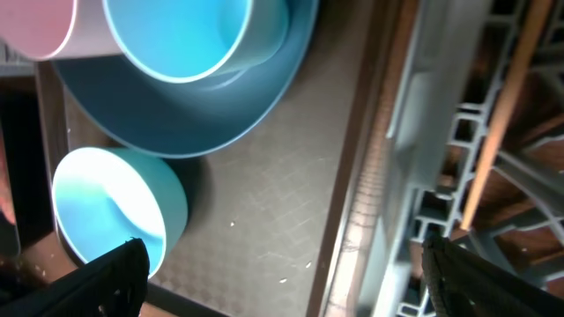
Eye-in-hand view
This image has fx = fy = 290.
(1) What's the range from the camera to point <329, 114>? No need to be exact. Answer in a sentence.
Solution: Point <329, 114> lies at roughly 8 in from the camera.
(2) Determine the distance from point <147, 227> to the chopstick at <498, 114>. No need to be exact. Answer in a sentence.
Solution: Taking depth into account, point <147, 227> and the chopstick at <498, 114> are 12 in apart.
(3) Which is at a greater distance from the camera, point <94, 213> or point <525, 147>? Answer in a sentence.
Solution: When point <94, 213> and point <525, 147> are compared by camera distance, the farther is point <94, 213>.
